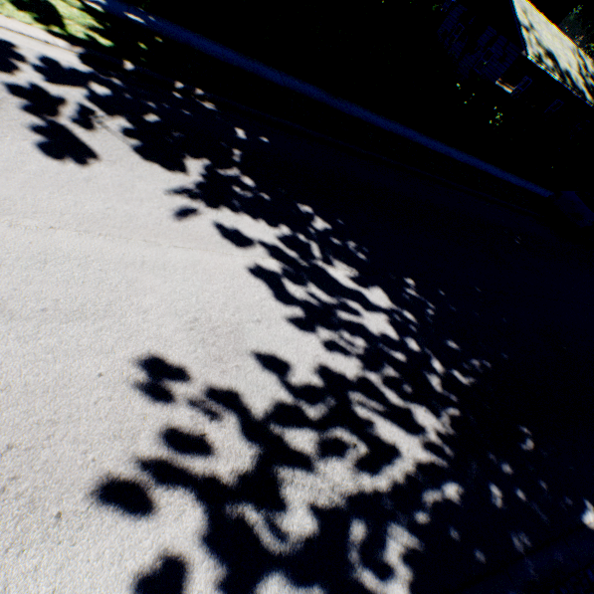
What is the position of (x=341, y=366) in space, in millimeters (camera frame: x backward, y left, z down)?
(-4362, -607, 952)

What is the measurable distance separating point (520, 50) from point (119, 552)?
34.4 meters

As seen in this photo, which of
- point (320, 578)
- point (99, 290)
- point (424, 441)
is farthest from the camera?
point (424, 441)

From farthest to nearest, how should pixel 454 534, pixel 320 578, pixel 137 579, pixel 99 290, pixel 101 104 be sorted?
pixel 101 104 → pixel 454 534 → pixel 99 290 → pixel 320 578 → pixel 137 579

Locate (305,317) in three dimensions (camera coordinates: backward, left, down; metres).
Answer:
(-4.58, -0.12, 0.30)

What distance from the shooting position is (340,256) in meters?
5.80

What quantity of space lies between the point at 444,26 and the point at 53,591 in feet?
137

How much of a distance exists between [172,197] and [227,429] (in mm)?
3441

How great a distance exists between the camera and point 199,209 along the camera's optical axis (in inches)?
192

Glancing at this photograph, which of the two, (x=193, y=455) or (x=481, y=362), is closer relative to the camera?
(x=193, y=455)

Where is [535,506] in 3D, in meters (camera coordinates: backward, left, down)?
(-4.47, -3.30, 2.91)

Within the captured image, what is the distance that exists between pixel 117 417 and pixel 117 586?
123 centimetres

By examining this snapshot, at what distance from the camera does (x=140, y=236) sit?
4108 millimetres

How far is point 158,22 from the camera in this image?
25.5ft

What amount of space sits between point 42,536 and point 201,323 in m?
2.21

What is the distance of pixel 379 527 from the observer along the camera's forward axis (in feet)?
11.0

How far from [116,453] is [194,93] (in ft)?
22.8

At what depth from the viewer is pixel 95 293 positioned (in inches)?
135

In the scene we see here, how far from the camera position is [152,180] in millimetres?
4787

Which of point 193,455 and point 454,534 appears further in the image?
point 454,534

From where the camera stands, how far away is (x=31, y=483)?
239cm

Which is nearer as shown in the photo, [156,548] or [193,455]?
[156,548]

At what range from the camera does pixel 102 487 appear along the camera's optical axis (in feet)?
8.41
